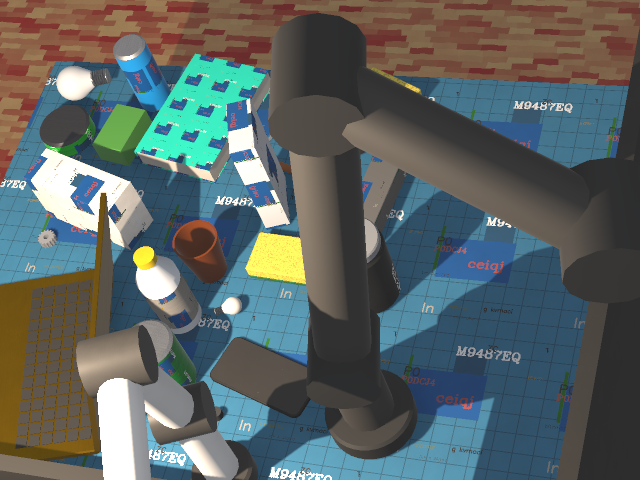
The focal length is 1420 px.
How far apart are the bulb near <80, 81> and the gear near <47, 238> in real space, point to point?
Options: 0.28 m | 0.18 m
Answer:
0.28 m
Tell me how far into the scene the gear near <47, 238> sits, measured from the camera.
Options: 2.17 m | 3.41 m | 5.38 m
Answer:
2.17 m
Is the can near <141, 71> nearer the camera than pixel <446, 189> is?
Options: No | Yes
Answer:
No
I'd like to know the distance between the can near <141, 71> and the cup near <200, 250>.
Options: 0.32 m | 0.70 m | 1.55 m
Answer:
0.32 m
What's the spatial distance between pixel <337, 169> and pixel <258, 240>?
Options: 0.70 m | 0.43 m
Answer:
0.70 m
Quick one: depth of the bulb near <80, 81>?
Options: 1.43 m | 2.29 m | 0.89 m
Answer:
2.29 m
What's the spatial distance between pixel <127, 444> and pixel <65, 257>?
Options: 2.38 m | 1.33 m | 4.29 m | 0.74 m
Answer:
0.74 m
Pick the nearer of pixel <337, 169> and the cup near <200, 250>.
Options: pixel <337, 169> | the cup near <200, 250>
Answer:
pixel <337, 169>
